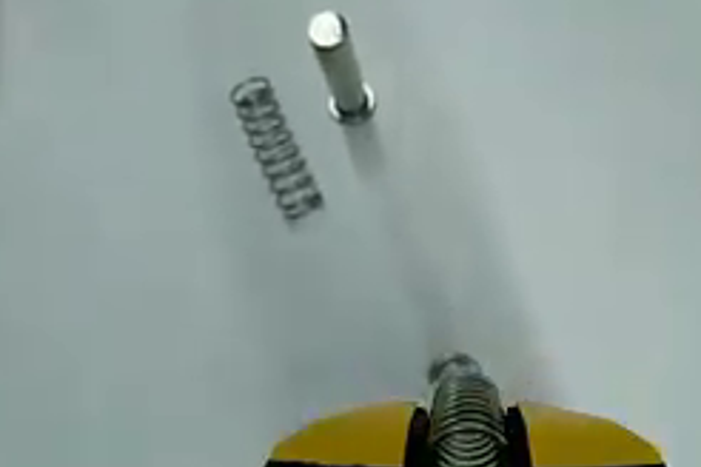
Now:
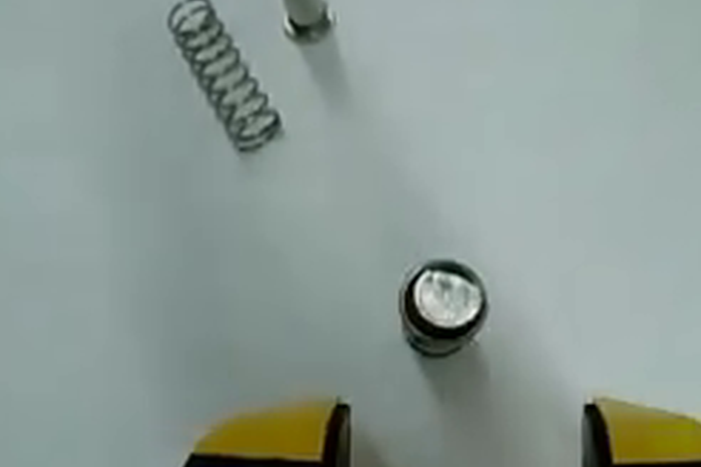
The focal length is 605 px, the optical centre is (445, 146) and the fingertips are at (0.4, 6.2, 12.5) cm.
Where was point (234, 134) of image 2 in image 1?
[281, 200]
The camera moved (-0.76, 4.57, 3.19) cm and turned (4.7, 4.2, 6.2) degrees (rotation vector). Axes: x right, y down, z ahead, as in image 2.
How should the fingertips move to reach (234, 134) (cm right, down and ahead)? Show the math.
Same point in image 1: (281, 200)
Lens distortion: small
Without the rotation = (281, 200) rotated by (-4.7, -4.2, -6.2) degrees = (240, 273)
Disparity in y = 273 - 134 = 139 px
Pixels from centre = 273 - 146 = 127 px
Depth = (focal length * move down - pixels from centre * move ahead) / disparity = (605 * 4.57 - 127 * 3.19) / 139 = (2764.85 - 405.13) / 139 = 2359.72 / 139 = 17.0 cm
Right of the camera: about -6.2 cm
Down from the camera: about -0.3 cm
From the fingertips = (right, down, depth) - fingertips = (-6.2, -0.3, 17.0) - (0.4, 6.2, 12.5) = (-6.6, -6.5, 4.5) cm
Between the fingers? no
